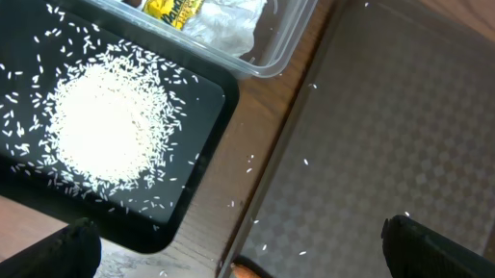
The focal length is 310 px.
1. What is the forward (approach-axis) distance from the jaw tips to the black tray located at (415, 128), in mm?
254
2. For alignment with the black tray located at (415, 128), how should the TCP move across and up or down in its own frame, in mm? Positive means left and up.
[-206, -93]
